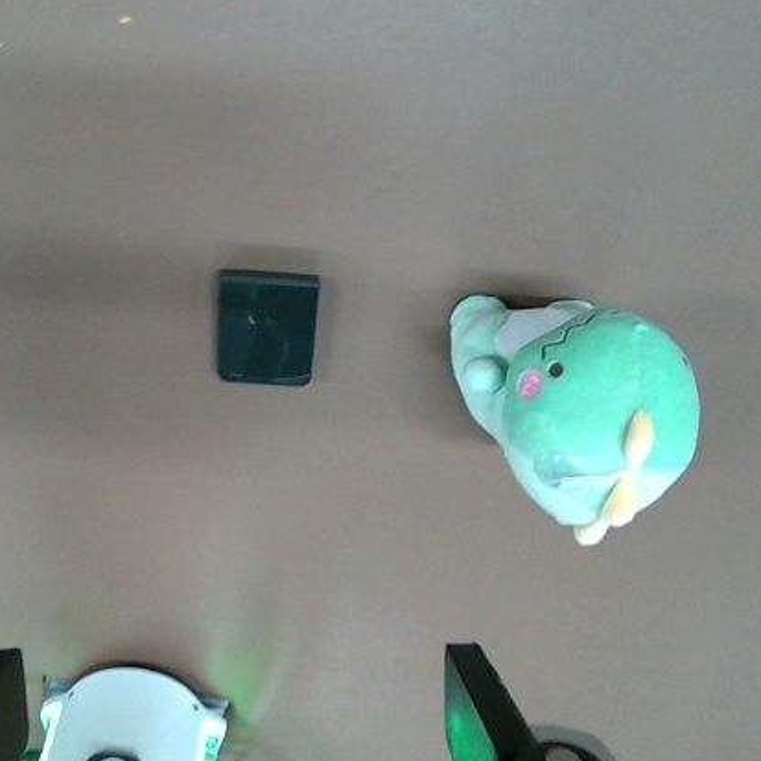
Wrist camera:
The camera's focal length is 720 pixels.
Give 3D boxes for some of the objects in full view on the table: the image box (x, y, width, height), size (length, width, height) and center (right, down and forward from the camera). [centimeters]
- green plush toy: [451, 295, 249, 250]; [11.3, 9.0, 18.2]; [10.5, -0.7, 45.8] cm

